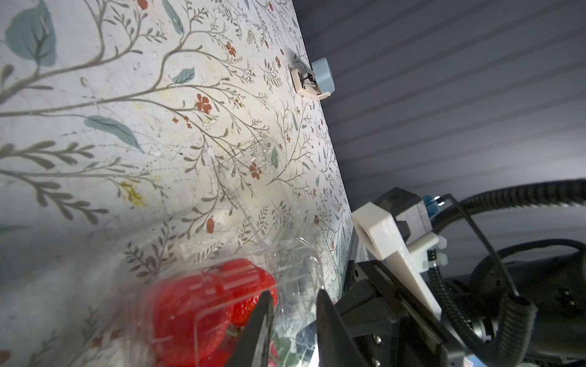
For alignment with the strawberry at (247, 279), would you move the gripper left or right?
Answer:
left
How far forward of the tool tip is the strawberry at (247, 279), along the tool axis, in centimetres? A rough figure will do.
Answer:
3
